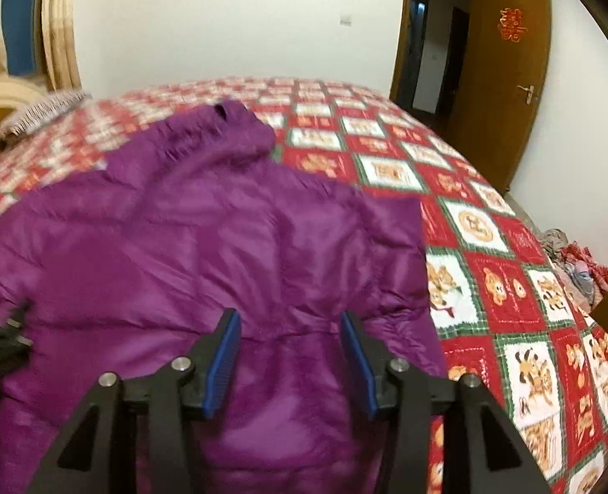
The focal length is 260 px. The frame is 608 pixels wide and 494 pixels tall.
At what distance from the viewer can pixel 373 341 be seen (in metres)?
0.089

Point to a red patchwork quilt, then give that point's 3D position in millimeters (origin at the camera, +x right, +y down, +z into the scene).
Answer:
(483, 233), at (214, -17, 251)

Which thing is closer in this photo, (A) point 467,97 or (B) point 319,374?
(B) point 319,374

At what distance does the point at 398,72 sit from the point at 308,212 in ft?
7.139

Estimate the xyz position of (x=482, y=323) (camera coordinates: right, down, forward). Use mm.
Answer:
(146, 60, 164)

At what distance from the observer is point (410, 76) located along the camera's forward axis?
9.438 feet

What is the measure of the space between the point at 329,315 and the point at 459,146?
2.624 meters

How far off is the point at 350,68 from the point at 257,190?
6.545ft

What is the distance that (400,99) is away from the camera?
10.193ft

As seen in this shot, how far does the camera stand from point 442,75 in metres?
2.861

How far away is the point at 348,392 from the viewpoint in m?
0.100

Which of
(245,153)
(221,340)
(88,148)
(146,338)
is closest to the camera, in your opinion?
(221,340)

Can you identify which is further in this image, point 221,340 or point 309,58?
point 309,58

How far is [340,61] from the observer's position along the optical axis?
1.597 meters

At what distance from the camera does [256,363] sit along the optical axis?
112 mm

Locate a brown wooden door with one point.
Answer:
[504,90]

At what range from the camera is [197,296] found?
13.7 cm

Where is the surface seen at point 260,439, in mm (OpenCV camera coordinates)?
(-17, 79, 83)

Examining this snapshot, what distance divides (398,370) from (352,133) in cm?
43.3
